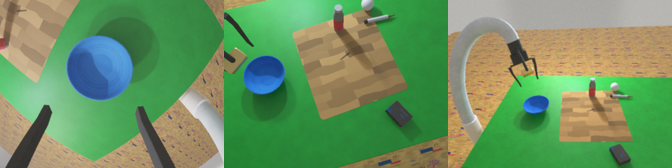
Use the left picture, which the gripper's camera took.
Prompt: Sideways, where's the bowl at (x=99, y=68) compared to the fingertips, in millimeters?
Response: right 5 mm

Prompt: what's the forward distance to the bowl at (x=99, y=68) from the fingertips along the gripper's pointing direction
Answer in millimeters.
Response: 204 mm

